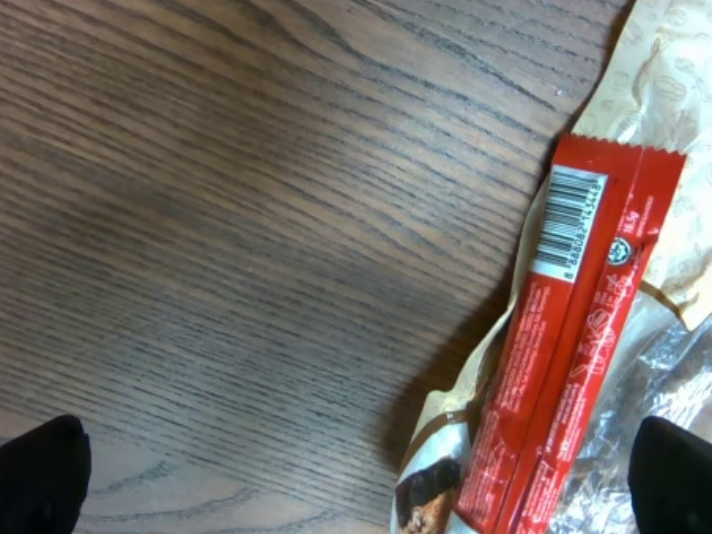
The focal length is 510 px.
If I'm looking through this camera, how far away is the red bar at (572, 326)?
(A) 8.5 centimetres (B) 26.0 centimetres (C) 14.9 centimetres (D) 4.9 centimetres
(C) 14.9 centimetres
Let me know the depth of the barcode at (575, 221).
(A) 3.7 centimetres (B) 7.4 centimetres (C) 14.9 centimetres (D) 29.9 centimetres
(C) 14.9 centimetres
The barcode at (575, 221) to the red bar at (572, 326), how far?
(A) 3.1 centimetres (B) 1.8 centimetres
(A) 3.1 centimetres
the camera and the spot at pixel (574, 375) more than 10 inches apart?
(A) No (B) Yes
(A) No
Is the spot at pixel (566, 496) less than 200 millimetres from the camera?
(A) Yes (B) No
(A) Yes
